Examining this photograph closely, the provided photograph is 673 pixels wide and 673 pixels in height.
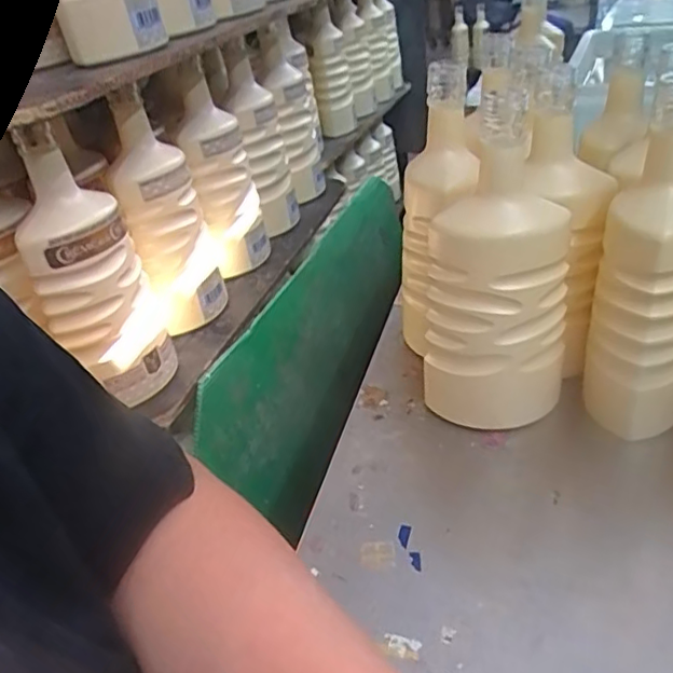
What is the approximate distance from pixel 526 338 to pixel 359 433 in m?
0.157

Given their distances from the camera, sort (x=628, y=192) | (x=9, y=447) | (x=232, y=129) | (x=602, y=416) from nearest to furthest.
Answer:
(x=9, y=447) < (x=628, y=192) < (x=602, y=416) < (x=232, y=129)

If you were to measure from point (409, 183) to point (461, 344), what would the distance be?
14.6cm

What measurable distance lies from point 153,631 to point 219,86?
0.631m

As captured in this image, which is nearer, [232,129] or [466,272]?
[466,272]

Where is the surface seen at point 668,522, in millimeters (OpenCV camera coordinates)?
(228, 128, 446)

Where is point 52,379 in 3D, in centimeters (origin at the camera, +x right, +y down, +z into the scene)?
(-11.9, 1.8, 27.3)

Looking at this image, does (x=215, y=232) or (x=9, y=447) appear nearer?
(x=9, y=447)

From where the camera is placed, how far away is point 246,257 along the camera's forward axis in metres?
0.761

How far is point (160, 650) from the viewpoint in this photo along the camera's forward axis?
10.75 inches

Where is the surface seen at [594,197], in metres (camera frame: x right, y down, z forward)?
(0.197, -0.105, 0.495)

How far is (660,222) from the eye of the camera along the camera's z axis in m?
0.421

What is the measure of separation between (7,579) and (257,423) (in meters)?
0.455

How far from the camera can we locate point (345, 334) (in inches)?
33.81

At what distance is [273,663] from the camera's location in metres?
0.233

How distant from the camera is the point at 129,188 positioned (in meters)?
0.585

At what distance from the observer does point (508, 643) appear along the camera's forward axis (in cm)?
37.9

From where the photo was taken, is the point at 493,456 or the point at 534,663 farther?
the point at 493,456

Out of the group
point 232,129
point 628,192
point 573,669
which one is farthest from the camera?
point 232,129

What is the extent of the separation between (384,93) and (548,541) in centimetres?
96.7

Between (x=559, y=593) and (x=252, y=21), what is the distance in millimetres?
575

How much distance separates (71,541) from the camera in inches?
9.88

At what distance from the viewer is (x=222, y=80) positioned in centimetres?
74.5
